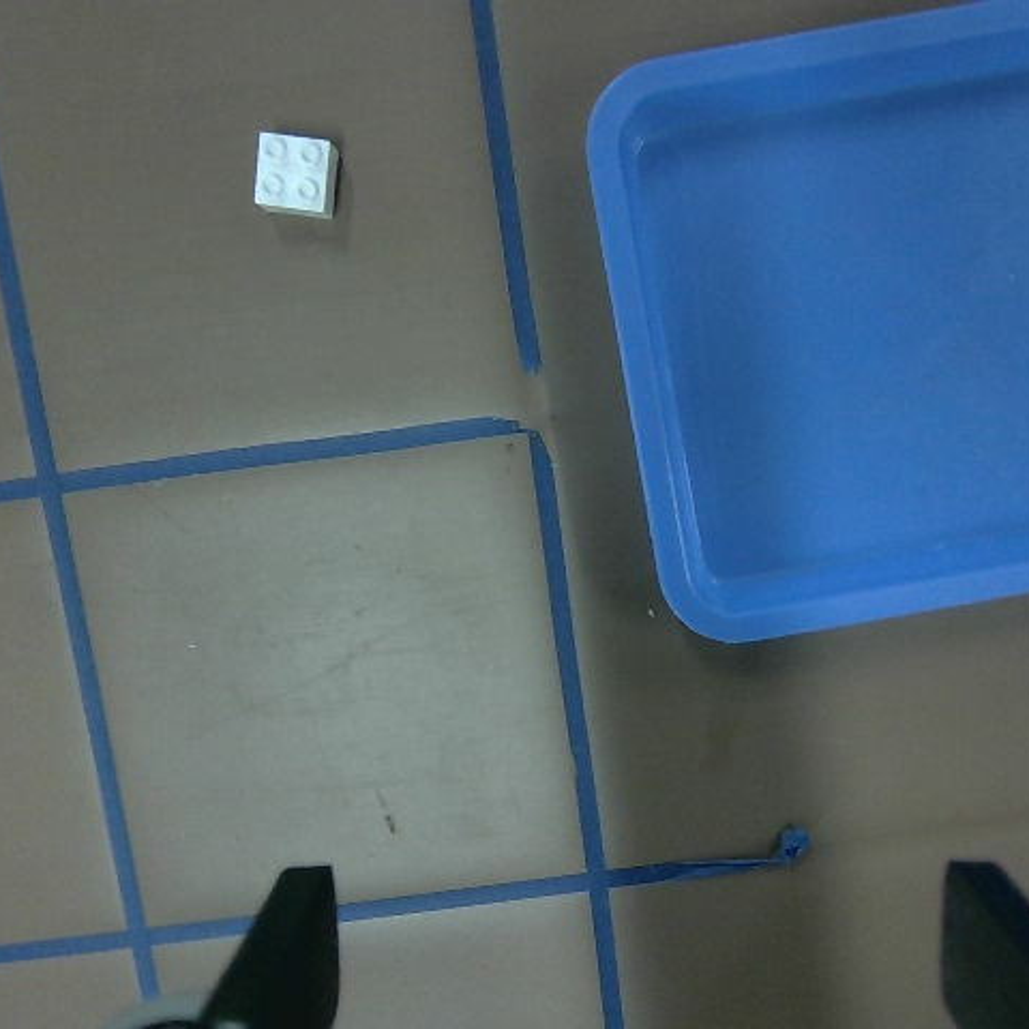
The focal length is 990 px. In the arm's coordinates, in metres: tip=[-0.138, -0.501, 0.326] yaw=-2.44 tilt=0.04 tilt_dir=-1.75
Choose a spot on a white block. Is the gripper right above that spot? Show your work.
White block: pixel (296, 166)
Going straight down, the gripper lands at: (578, 573)
Offset right in the image ≈ -0.124 m
Offset up in the image ≈ 0.194 m
Image right, in the arm's axes = (cos(yaw), sin(yaw)) = (cos(-2.44), sin(-2.44)) = (-0.764, -0.645)
Image up, in the arm's axes = (-sin(yaw), cos(yaw)) = (0.645, -0.764)
Move = offset right × image right + offset up × image up = -0.124 × (-0.764, -0.645) + 0.194 × (0.645, -0.764) = (0.220, -0.068) m
New position = tip + move = (-0.138, -0.501) + (0.220, -0.068) = (0.082, -0.569) m
Distance to move = √(0.220² + (-0.068)²) = 0.230 m
Lined up (within 0.02 m)? 0.230 ≥ 0.02, so no
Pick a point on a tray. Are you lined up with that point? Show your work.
Tray: pixel (927, 251)
Going straight down, the gripper lands at: (578, 573)
Offset right in the image ≈ 0.171 m
Offset up in the image ≈ 0.153 m
Image right, in the arm's axes = (cos(yaw), sin(yaw)) = (cos(-2.44), sin(-2.44)) = (-0.764, -0.645)
Image up, in the arm's axes = (-sin(yaw), cos(yaw)) = (0.645, -0.764)
Move = offset right × image right + offset up × image up = 0.171 × (-0.764, -0.645) + 0.153 × (0.645, -0.764) = (-0.032, -0.227) m
New position = tip + move = (-0.138, -0.501) + (-0.032, -0.227) = (-0.170, -0.728) m
Distance to move = √((-0.032)² + (-0.227)²) = 0.229 m
Lined up (within 0.02 m)? 0.229 ≥ 0.02, so no
